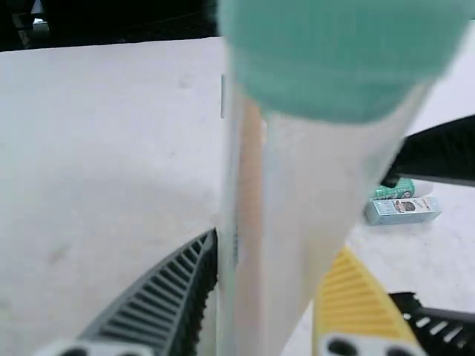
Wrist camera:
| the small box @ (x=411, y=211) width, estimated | 2.0 cm |
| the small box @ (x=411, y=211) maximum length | 6.1 cm |
